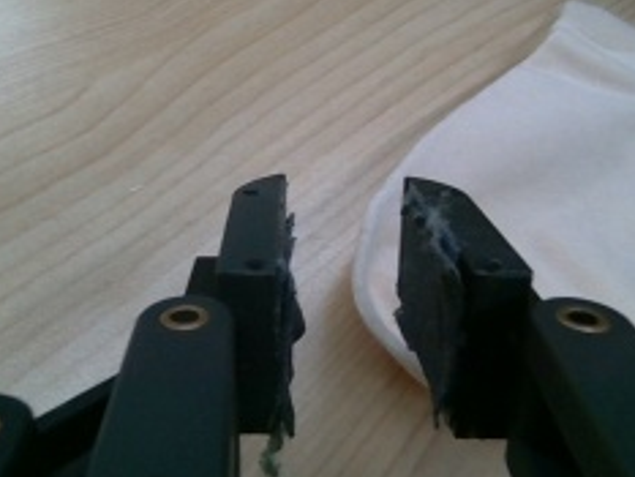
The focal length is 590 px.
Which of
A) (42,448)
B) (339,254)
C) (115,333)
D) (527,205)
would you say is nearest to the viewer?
(42,448)

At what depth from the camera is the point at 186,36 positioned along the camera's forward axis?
0.560 ft

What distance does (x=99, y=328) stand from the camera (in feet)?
0.399

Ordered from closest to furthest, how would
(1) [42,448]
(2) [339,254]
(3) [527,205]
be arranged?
(1) [42,448]
(2) [339,254]
(3) [527,205]

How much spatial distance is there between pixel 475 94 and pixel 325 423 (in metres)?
0.114

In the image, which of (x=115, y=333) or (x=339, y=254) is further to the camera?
(x=339, y=254)

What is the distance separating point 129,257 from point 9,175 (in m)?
0.036

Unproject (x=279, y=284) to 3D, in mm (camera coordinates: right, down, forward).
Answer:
(-5, 6, 80)

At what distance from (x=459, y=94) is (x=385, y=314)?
87 millimetres

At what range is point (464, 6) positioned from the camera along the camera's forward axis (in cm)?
20.8

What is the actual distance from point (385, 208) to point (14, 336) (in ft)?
0.293

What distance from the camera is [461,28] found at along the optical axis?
201 millimetres

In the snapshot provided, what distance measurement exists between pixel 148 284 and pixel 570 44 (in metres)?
0.161

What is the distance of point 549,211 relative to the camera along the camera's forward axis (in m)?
0.163

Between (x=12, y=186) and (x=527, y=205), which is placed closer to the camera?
(x=12, y=186)

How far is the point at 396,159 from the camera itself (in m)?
0.164

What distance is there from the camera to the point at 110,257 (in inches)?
5.13

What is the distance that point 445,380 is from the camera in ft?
0.273

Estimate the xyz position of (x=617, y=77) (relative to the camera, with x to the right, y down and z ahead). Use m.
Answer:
(0.097, -0.052, 0.195)

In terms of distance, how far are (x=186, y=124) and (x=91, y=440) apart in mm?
101

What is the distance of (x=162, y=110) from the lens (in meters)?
0.155

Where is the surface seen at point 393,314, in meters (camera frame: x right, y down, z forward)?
(0.016, 0.016, 0.126)
